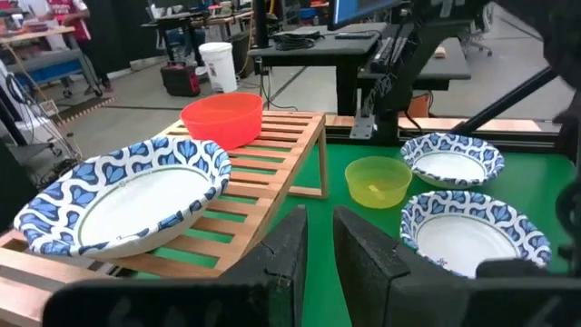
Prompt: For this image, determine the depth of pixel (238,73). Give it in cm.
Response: It's 382.1 cm away.

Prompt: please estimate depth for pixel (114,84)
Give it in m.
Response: 4.583 m or so.

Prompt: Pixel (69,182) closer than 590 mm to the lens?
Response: Yep

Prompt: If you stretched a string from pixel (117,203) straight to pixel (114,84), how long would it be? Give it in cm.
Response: Just about 519.0 cm.

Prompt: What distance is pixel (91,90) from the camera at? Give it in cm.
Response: It's about 413.0 cm away.

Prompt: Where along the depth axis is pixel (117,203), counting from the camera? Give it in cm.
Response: Close to 30.1 cm.

